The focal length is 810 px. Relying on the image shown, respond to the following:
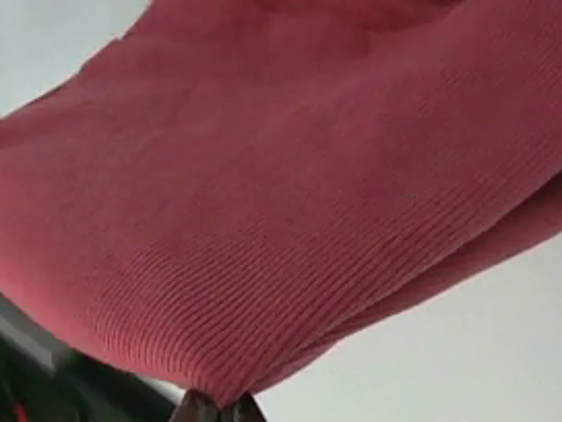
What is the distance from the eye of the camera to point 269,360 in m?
0.143

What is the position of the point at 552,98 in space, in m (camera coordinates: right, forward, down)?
(0.069, 0.207, -0.029)

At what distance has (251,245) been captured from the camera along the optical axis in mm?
166

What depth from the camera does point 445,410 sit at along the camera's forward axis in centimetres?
35.0

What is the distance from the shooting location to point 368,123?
0.204 m

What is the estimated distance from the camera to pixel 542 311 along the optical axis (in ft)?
1.003

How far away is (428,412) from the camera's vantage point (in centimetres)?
35.7

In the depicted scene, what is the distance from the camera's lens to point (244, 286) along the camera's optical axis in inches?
6.16

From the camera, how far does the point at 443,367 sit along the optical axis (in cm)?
34.4

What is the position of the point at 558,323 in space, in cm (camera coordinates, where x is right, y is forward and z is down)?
(10.5, 30.2, 4.2)

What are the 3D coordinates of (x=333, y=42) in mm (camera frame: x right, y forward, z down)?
(18, 287, -60)

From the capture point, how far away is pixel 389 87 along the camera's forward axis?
0.707ft
